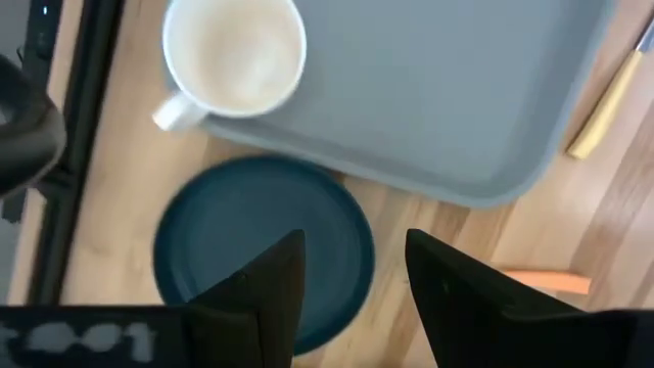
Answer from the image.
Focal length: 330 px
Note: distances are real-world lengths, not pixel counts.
What is the Euclidean distance between pixel column 319, row 254 and pixel column 332, row 211?
4.6 centimeters
Work out how far pixel column 332, row 211 is from the camera's viewpoint.
31.1 centimeters
Quick one: pixel column 121, row 131 or pixel column 621, row 178, which is farther out from the camera?
pixel column 621, row 178
What's the depth of pixel column 362, row 271 in this frame?
32.0 centimeters
Give me the range from the camera to pixel column 319, row 254.
32.3 centimeters
In this picture, how far from the camera is pixel column 208, row 267?
31.9 centimeters
